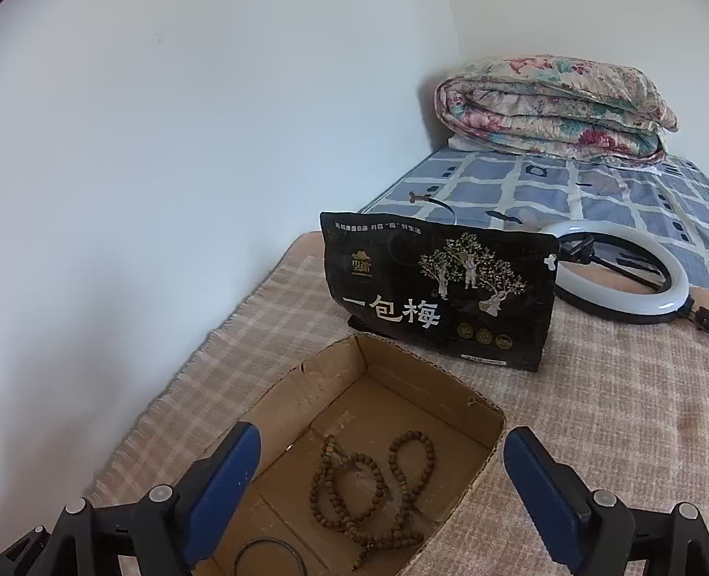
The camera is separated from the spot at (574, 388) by 260 mm.
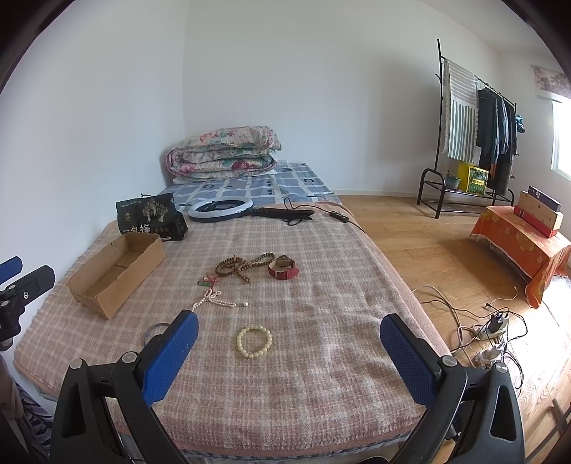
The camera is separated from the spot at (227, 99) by 1433 mm.
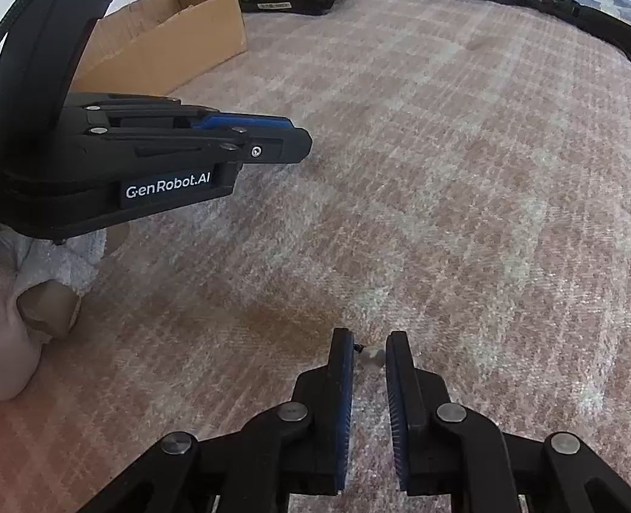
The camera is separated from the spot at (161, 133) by 117 mm.
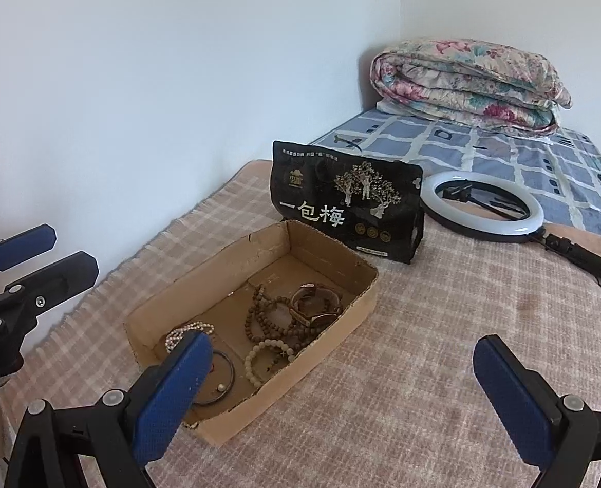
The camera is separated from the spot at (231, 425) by 246 mm.
